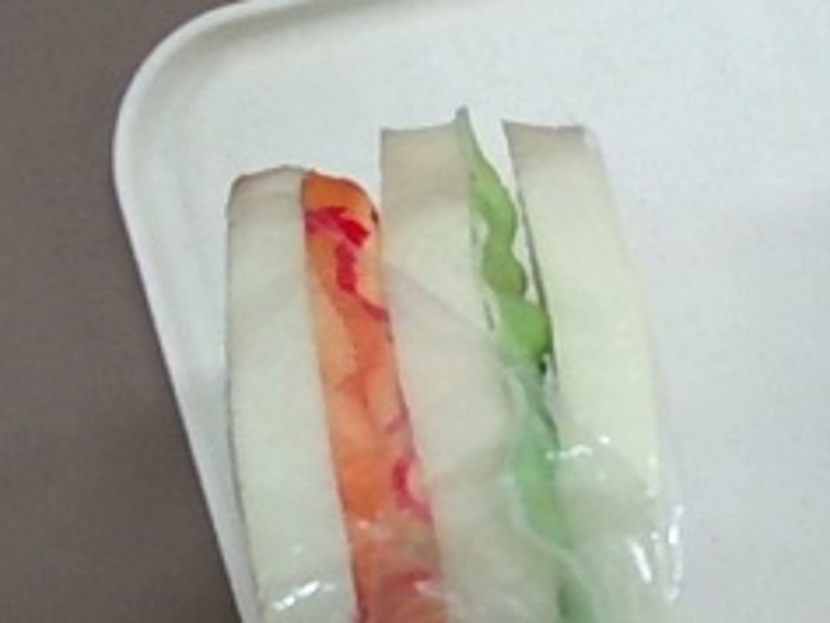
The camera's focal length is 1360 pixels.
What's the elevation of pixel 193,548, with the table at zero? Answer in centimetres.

Roughly 0 centimeters.

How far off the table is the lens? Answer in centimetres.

Roughly 31 centimeters.

